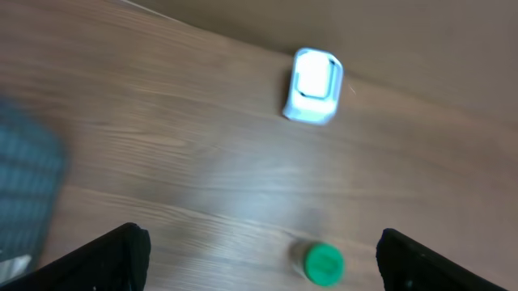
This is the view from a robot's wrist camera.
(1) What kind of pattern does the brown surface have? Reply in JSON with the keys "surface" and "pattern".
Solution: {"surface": "brown", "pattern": "wood grain"}
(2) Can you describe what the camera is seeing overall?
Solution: The camera looks down at a brown wooden surface, with two dark gripper fingers at the bottom edge. A small item with a round green top is near the fingers, and a small pale blue and white item lies farther away. Part of a dark, blue-grey basket-like container shows at the left edge, and the picture is rather blurry.
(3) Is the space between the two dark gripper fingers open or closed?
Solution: Open, with a wide gap
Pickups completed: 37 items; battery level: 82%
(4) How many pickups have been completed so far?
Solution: 37 items
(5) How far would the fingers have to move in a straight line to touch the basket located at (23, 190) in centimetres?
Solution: 38.1 cm.
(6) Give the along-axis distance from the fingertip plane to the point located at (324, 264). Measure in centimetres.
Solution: 22.5 cm.
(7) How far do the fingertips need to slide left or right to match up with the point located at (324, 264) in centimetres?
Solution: Right: 10.5 cm.
